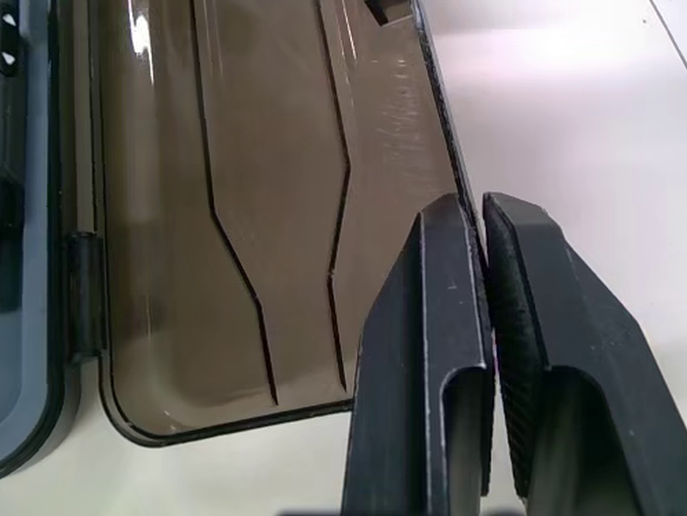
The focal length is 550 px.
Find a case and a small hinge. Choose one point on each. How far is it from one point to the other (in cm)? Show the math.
Case: pixel (242, 137), depth ~ 14.1 cm
Small hinge: pixel (86, 246), depth ~ 13.7 cm
Offset in the image plane ~ 4.8 cm
Depth offset = 14.1 - 13.7 = 0.4 cm
Straight-line distance = sqrt(offset in the image plane**2 + depth offset**2) = sqrt(4.8**2 + 0.4**2) = 4.8 cm
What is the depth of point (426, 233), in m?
0.079
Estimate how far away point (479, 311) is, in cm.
6.6
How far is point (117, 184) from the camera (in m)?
0.146
